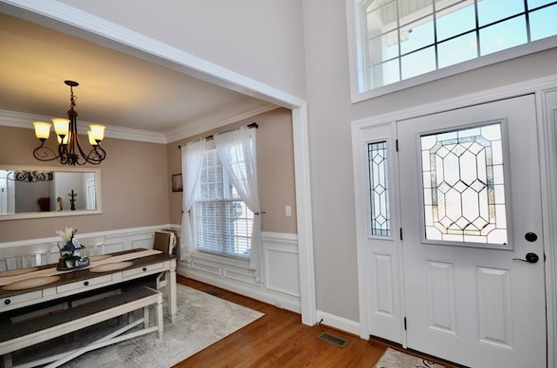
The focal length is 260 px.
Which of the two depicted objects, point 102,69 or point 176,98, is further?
point 176,98

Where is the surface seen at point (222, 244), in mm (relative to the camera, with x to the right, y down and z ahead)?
(-852, 926, 4047)

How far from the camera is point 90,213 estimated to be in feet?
13.8

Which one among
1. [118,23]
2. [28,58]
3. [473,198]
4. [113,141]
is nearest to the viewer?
[118,23]

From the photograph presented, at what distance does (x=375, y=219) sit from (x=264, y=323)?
1660mm

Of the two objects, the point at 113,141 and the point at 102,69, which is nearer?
the point at 102,69

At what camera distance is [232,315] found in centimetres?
310

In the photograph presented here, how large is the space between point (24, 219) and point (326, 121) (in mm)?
4184

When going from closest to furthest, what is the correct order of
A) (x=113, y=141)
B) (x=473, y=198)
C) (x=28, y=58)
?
(x=473, y=198) < (x=28, y=58) < (x=113, y=141)

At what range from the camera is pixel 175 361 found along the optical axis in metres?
2.26

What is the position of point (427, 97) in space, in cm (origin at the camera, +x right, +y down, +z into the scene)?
(121, -70, 212)

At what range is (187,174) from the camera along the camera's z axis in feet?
14.7

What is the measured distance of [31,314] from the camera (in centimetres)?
252

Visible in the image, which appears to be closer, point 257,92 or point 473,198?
point 473,198

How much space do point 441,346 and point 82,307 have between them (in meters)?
3.08

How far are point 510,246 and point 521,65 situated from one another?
1222 mm

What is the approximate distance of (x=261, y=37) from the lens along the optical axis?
2492 mm

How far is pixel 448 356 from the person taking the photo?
2041mm

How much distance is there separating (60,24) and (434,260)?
2888 millimetres

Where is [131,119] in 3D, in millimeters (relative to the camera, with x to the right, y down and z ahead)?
(-2246, -990, 4120)

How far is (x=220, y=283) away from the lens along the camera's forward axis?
4.04 meters

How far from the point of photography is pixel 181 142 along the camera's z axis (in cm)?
479

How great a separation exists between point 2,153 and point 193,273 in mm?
3054
